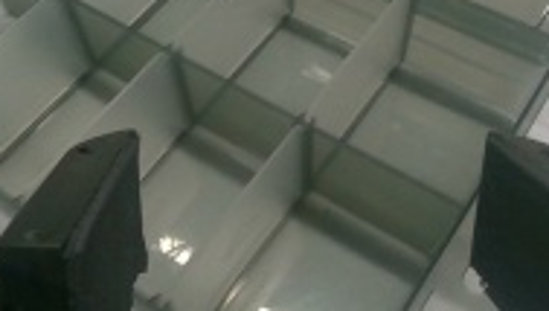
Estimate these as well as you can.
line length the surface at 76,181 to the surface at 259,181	8.8 cm
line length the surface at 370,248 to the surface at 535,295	11.0 cm
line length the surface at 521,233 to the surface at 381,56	12.8 cm
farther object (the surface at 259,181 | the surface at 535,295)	The surface at 259,181
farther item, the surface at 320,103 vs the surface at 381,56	The surface at 381,56
